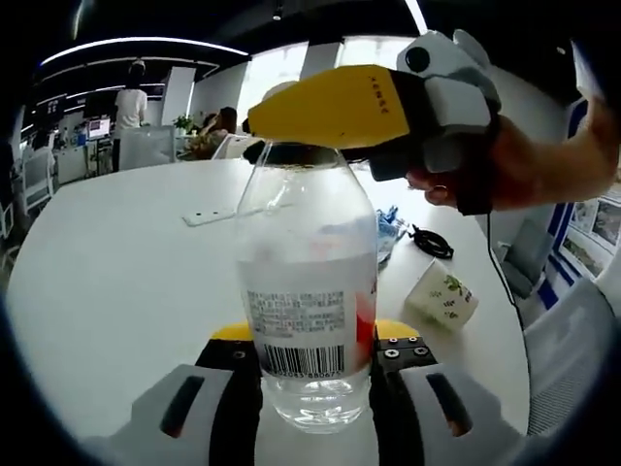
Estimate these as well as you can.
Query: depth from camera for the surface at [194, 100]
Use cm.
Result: 436.5 cm
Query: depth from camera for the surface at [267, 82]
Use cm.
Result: 316.2 cm
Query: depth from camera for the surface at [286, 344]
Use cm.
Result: 6.8 cm
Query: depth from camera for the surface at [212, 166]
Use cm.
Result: 70.5 cm
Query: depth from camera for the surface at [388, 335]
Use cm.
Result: 8.4 cm
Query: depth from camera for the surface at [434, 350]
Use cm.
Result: 17.1 cm
